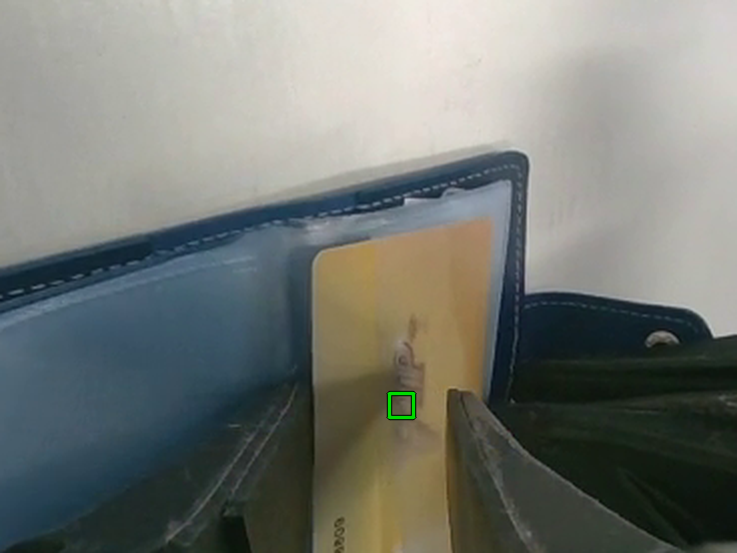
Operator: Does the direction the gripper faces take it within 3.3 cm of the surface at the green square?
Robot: Yes
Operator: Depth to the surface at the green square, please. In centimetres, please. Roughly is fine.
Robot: Approximately 16 cm
